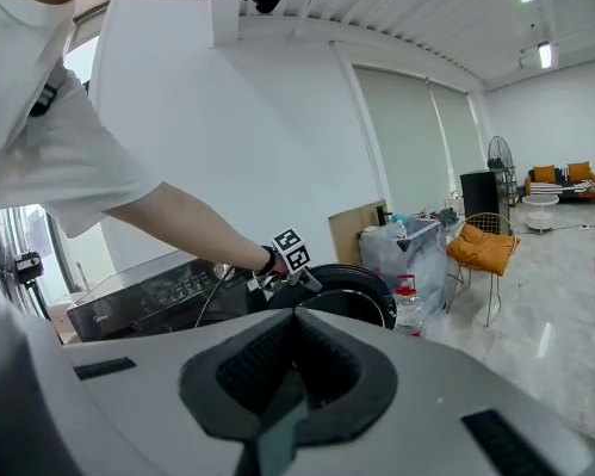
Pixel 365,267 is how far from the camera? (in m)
1.547
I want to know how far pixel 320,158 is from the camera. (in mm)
1369
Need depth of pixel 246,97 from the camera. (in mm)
1108
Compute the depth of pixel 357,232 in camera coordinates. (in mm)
1535
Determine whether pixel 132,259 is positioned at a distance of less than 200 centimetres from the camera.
yep
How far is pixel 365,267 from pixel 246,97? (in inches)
68.2
